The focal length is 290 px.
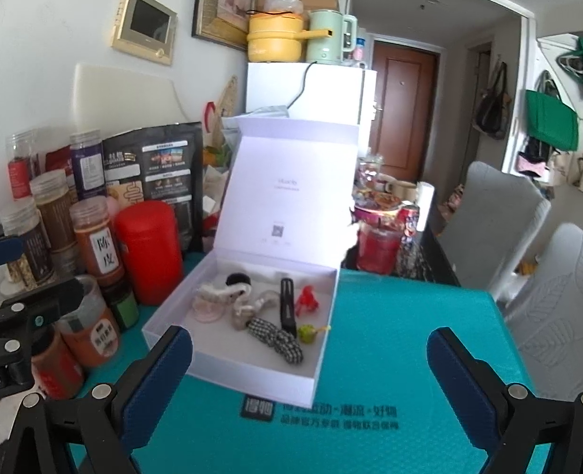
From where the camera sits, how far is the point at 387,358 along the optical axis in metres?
0.361

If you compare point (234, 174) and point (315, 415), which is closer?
point (315, 415)

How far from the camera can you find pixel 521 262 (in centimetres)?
155.4

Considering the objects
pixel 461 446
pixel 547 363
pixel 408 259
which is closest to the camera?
pixel 461 446

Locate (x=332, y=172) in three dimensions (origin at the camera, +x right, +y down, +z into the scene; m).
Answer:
(0.069, -0.111, 0.489)

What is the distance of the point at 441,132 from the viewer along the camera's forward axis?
10.237 ft

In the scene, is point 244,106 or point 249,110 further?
point 244,106

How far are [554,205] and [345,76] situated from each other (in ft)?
5.900

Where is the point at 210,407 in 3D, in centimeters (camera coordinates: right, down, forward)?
(-9.7, 19.6, 28.8)

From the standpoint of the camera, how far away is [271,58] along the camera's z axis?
0.967 meters

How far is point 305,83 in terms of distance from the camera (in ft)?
3.274

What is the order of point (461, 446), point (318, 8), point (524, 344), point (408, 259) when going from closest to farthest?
point (461, 446) < point (524, 344) < point (408, 259) < point (318, 8)

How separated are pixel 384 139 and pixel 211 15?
11.137 ft

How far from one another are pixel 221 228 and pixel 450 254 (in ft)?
2.572

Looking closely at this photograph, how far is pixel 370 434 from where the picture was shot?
261mm

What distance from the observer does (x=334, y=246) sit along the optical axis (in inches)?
18.31

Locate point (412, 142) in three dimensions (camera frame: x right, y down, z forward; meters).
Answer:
(1.637, -1.302, 3.603)

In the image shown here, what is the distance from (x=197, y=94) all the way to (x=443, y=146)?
314.6 cm

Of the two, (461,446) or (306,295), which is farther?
(306,295)

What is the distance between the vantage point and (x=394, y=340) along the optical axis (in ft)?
1.278

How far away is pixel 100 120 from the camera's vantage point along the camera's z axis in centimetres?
45.8

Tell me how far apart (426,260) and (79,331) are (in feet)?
2.185

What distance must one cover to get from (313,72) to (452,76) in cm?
279.0
